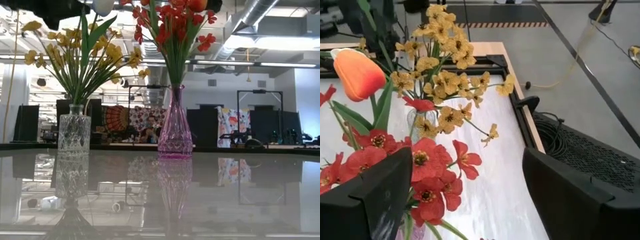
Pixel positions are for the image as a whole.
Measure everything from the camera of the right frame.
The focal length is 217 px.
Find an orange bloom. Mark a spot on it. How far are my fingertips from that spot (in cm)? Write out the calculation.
Where the fingertips would meet: pixel (470, 157), depth ≈ 10.9 cm
Orange bloom: pixel (360, 74), depth ≈ 17.3 cm
Ahead = object depth - fingertip depth = 17.3 - 10.9 = 6.4 cm
Right of the fingertips ≈ -8.2 cm
Down from the fingertips ≈ -5.6 cm
Distance = sqrt(ahead^2 + right^2 + down^2) = sqrt(6.4^2 + (-8.2)^2 + (-5.6)^2) = 11.8 cm
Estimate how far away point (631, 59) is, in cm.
224.8
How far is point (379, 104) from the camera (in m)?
0.207
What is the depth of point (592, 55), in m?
2.276
